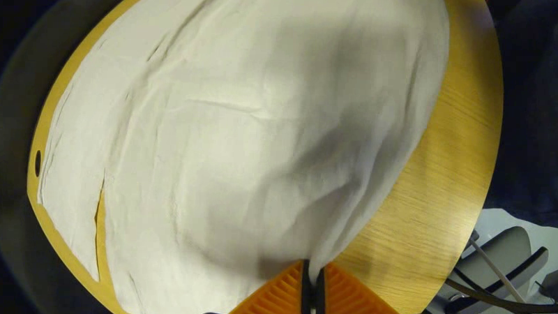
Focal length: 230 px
Can you tell how much farther the camera is from the spot at (398, 20) than from the spot at (335, 300) (inches)? Leave out the unit.
1.9
Where along the depth axis is the trousers near (231, 111), counting from the camera (inches)? Leave out the unit.
6.1
What's the camera-distance offset of the spot at (205, 58) beyond the counter near (448, 181) (inches)? Leave out the unit.
1.7
How far does the camera sit from the spot at (143, 269) (inches)? Leave out the unit.
6.6
Checking: how far is the spot at (374, 236) from my camera right now (inches)? Leave out the unit.
5.0
Can you tell how far the spot at (296, 102) is from the camera (inches)? Leave out the unit.
5.7
